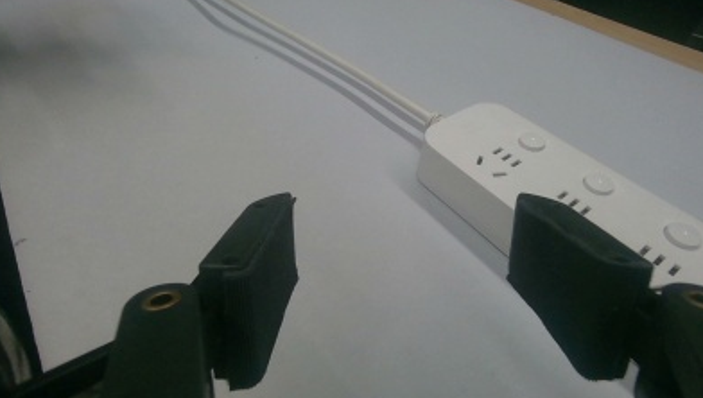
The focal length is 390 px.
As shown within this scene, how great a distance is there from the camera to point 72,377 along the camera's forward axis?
6.1cm

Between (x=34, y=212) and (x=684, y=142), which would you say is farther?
(x=684, y=142)

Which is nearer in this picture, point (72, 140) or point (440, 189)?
point (440, 189)

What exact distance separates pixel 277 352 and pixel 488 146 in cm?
15.1

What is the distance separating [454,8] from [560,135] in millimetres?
224

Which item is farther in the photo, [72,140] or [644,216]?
[72,140]

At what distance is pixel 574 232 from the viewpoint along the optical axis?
8.0 cm

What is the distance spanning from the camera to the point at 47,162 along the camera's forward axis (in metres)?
0.251

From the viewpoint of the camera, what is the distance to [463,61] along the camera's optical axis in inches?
13.43

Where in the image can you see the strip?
[555, 190]

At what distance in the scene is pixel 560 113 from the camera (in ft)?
0.952

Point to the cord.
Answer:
[330,56]

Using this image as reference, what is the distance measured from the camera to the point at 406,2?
0.429 m

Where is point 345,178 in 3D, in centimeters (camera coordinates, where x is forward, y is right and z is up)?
(24.2, -0.4, 1.3)

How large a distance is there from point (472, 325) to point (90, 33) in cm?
42.3

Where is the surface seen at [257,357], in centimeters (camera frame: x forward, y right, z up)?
(7.3, -1.7, -2.9)

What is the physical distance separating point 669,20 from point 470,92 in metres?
1.847

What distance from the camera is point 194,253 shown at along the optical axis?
20.4 centimetres

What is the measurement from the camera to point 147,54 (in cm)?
34.8
